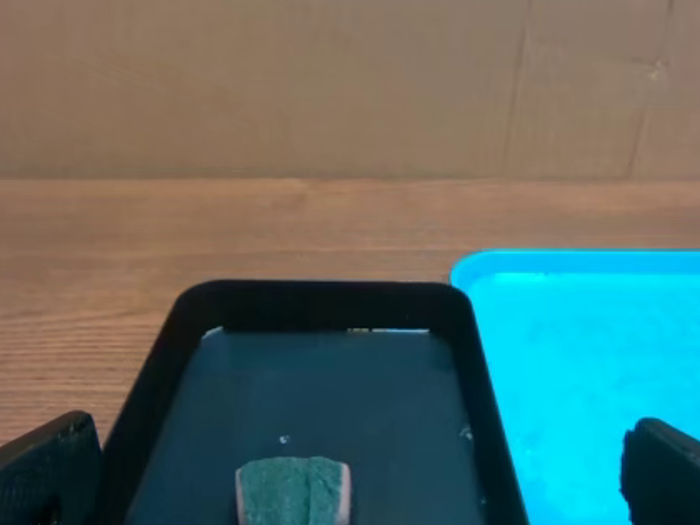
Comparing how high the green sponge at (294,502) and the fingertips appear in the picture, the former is lower.
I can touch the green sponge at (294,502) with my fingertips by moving 30 mm to the left, 129 mm down and 91 mm forward.
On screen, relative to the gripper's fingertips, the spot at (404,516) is lower.
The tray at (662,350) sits 331 mm from the gripper's fingertips.
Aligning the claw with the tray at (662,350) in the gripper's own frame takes 199 mm to the right and 145 mm down.
